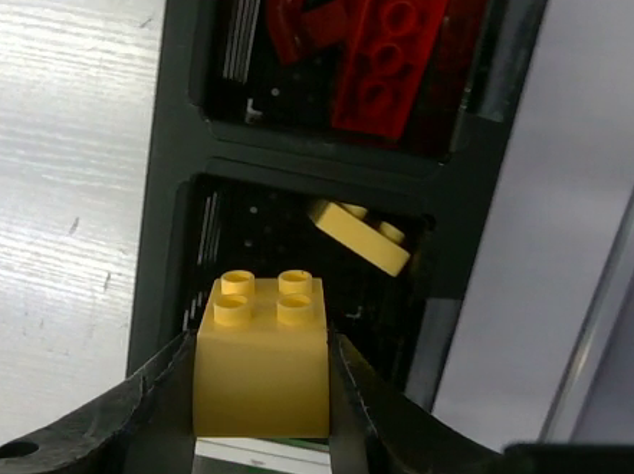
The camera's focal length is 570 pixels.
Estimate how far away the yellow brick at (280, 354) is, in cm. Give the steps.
Real size ≈ 3.1 cm
Edges: (196, 354), (328, 354)
Size in the image = 328 - 196 = 132 px
Depth = focal length · real size / size in the image = 570 · 3.1 / 132 = 13.4 cm
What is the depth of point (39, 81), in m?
0.297
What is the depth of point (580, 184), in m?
0.291
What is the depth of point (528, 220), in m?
0.298
